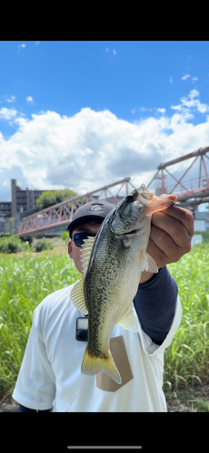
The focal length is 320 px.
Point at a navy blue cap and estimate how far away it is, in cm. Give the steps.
Location: (90, 213)
Edges: (67, 226), (111, 203)
Size in pixels = √((111 - 67)² + (226 - 203)²) = 50 px
True size ≈ 15.7 cm
Depth = focal length × true size / size in pixels = 320 × 15.7 / 50 = 100.5 cm
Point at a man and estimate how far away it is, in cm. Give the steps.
Location: (125, 346)
Edges: (56, 411), (182, 208)
Size in pixels = √((182 - 56)² + (411 - 208)²) = 239 px
True size ≈ 76.3 cm
Depth = focal length × true size / size in pixels = 320 × 76.3 / 239 = 102.2 cm
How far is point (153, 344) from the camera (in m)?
1.01
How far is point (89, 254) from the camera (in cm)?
56.2
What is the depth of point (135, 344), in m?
1.03
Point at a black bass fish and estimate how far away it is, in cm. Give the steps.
Location: (114, 274)
Edges: (89, 374), (142, 186)
Size in pixels = √((142 - 89)² + (374 - 186)²) = 195 px
True size ≈ 34.6 cm
Depth = focal length × true size / size in pixels = 320 × 34.6 / 195 = 56.8 cm
